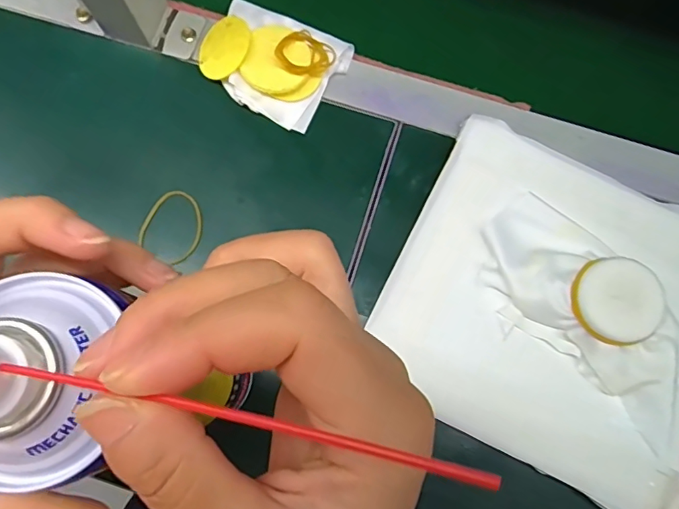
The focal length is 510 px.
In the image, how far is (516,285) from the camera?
0.337 meters

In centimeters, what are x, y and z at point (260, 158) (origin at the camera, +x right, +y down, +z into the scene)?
(-5.8, -7.0, 37.5)

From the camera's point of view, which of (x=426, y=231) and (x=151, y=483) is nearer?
(x=151, y=483)

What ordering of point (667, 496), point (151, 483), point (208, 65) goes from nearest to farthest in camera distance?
point (151, 483) < point (667, 496) < point (208, 65)

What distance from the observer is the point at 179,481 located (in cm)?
11.6

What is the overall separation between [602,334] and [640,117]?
0.796 ft

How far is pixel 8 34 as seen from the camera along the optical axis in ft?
1.334

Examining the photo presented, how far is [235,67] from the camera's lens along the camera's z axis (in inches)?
14.97

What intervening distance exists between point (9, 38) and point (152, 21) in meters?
0.116

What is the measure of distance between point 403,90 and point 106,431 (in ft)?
1.129

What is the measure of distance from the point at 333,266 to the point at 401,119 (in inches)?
10.10

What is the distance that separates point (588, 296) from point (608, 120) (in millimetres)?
227

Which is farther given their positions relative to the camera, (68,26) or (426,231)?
(68,26)

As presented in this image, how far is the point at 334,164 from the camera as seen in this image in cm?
37.9

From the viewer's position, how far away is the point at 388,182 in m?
0.377

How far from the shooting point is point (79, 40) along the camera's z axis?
0.405m

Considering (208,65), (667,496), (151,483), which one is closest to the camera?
(151,483)

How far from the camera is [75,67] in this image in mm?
396

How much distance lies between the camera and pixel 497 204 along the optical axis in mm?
356

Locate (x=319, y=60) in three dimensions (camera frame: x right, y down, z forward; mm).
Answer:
(-15, -146, 383)

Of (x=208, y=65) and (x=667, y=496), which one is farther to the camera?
(x=208, y=65)

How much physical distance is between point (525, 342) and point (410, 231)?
4.25 inches

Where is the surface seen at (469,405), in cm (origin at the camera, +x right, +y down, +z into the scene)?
(8.6, 10.0, 33.6)
